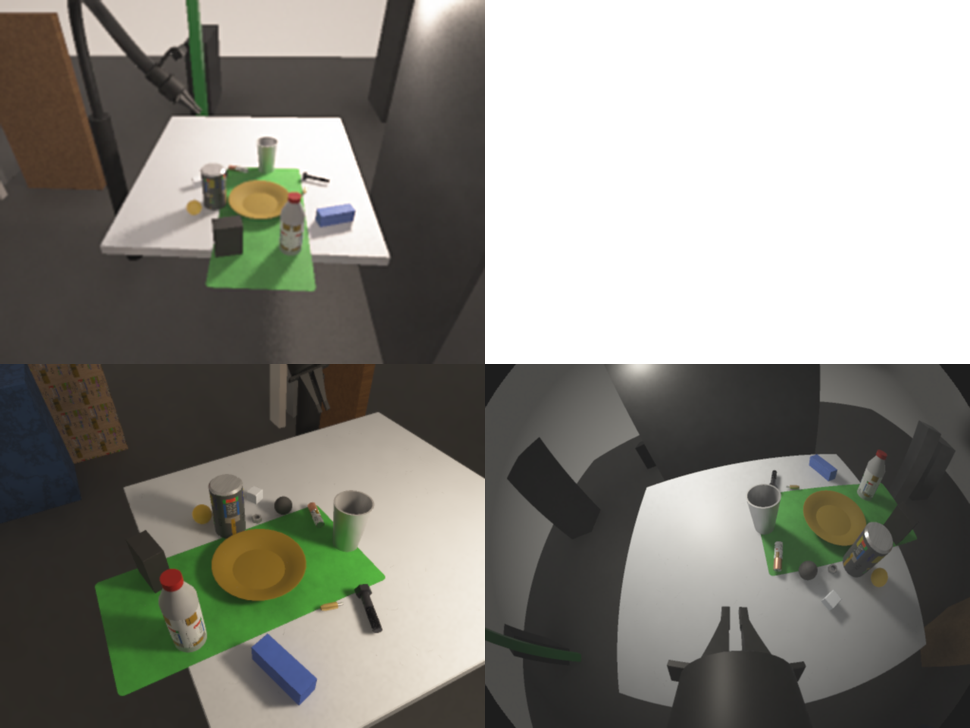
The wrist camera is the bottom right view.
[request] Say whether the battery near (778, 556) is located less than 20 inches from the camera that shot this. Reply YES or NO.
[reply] YES
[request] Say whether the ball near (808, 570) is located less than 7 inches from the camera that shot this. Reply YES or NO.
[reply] NO
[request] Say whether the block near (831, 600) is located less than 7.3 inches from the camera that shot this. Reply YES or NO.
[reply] NO
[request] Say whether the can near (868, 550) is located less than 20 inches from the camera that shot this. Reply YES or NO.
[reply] YES
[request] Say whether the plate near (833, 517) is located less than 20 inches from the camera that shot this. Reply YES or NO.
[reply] YES
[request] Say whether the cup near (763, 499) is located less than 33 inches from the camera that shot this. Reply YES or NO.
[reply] YES
